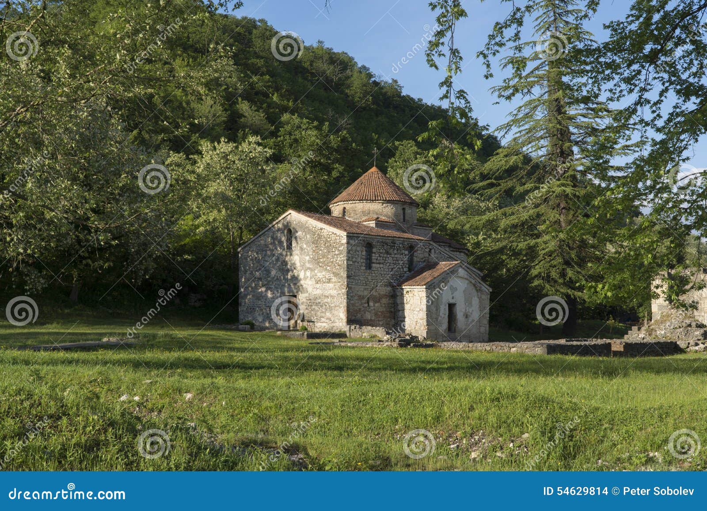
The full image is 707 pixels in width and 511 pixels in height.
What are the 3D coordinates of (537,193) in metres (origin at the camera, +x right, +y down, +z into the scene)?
(9.58, -3.24, 31.00)

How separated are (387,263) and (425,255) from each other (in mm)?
2851

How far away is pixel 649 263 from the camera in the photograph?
38.9 ft

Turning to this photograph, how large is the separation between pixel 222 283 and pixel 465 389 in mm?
27460

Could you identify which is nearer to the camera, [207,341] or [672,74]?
[672,74]

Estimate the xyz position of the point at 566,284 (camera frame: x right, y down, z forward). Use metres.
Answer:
(11.21, 1.51, 31.38)

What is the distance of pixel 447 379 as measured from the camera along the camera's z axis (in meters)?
12.6

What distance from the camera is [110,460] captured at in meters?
5.78

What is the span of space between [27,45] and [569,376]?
14866mm

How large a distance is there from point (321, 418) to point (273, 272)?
2380 centimetres

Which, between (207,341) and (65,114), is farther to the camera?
(207,341)

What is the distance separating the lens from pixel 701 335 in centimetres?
2644

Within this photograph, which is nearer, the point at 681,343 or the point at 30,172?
the point at 30,172

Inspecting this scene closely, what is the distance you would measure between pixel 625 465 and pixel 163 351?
41.6ft

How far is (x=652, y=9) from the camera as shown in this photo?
1145 centimetres

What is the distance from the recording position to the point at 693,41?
1175cm

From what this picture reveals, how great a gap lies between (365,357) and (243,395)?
743cm

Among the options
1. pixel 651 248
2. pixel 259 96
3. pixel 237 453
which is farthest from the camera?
pixel 259 96

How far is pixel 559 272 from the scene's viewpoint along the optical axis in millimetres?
31172

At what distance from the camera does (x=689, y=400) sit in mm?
9977

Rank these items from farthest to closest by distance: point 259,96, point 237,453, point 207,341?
point 259,96 → point 207,341 → point 237,453

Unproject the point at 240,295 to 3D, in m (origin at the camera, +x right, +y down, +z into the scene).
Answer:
(-6.42, 2.28, 33.75)

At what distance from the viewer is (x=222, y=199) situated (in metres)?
37.5
